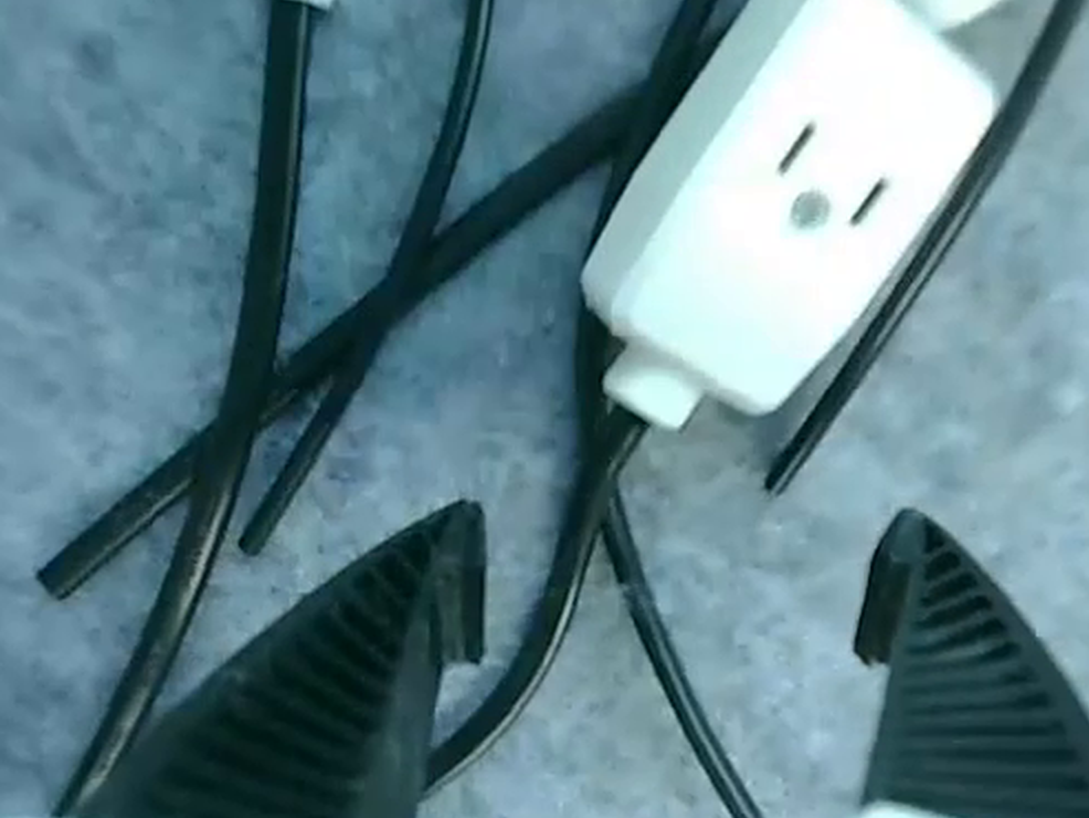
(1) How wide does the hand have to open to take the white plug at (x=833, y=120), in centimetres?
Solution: About 3.2 centimetres
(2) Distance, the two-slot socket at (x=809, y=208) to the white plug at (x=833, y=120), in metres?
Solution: About 0.010 metres
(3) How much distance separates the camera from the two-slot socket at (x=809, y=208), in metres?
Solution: About 0.114 metres
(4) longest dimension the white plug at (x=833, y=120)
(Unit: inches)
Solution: About 2.1 inches
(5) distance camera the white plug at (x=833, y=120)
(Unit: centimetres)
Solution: About 11.1 centimetres
